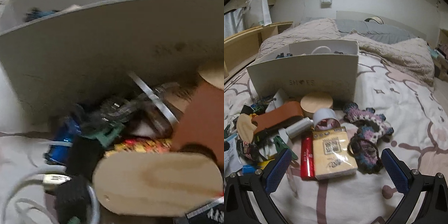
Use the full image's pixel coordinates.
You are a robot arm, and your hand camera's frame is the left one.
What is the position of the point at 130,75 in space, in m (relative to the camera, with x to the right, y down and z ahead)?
(0.019, -0.038, 0.235)

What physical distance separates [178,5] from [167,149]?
14.7cm

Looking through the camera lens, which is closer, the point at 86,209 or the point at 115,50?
the point at 86,209

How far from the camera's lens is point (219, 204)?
0.123 meters

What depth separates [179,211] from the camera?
13.4 centimetres

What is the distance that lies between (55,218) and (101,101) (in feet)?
0.431

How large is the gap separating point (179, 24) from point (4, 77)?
0.889ft

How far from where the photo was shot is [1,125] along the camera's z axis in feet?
0.806

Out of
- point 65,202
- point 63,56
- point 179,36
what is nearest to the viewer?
point 65,202

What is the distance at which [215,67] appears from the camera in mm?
252

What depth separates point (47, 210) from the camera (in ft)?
0.508

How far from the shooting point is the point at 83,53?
0.704 ft

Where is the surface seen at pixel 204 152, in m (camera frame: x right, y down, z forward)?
(0.069, 0.028, 0.158)

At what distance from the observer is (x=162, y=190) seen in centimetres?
14.0

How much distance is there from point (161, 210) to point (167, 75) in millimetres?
170

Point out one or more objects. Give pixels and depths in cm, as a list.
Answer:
- white cardboard box (121, 39): 21.7 cm
- wooden oval lid (158, 182): 14.2 cm

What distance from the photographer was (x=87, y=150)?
167mm

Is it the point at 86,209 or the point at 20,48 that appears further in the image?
the point at 20,48
